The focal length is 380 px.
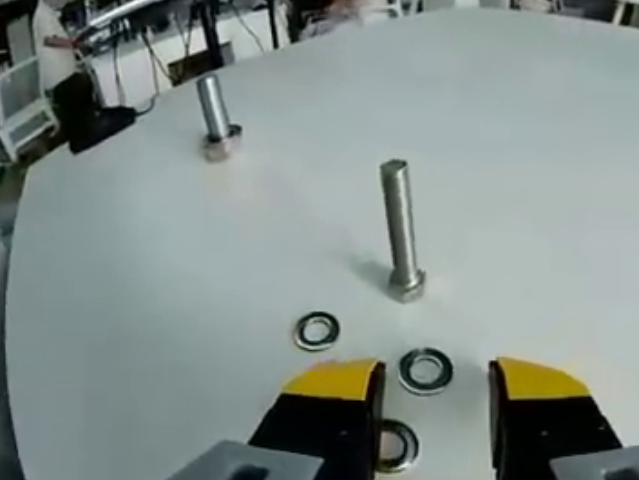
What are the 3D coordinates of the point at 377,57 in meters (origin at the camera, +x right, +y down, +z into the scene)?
(0.071, -0.253, 0.487)

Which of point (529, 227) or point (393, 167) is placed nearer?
point (393, 167)

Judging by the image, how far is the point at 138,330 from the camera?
0.551 feet

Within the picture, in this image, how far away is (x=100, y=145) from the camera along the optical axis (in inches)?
16.87

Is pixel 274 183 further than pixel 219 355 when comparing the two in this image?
Yes

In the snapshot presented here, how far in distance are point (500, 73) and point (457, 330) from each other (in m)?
0.35

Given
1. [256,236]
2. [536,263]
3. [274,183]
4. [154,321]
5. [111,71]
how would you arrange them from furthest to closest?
[111,71] → [274,183] → [256,236] → [154,321] → [536,263]

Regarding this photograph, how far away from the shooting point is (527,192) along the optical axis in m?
0.18

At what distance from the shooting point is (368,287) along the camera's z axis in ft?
0.52

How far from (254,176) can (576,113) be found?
26.2cm

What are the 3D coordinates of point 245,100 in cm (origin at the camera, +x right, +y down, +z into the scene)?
(-9.2, -15.5, 42.0)

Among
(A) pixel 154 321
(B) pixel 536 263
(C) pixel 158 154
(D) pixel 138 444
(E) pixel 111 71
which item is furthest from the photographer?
(E) pixel 111 71

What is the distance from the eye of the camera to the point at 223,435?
0.390 ft

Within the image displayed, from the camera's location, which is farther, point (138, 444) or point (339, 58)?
point (339, 58)

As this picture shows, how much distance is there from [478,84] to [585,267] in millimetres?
267

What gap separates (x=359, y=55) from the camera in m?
0.51

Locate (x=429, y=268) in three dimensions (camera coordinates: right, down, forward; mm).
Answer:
(47, 13, 159)

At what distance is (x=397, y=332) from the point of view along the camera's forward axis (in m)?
0.14

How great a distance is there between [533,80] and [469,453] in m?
0.37

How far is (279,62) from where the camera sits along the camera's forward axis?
56.5 centimetres

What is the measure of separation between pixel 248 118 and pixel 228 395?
29.2 cm

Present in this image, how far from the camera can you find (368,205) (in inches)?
8.15

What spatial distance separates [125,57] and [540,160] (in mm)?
2116
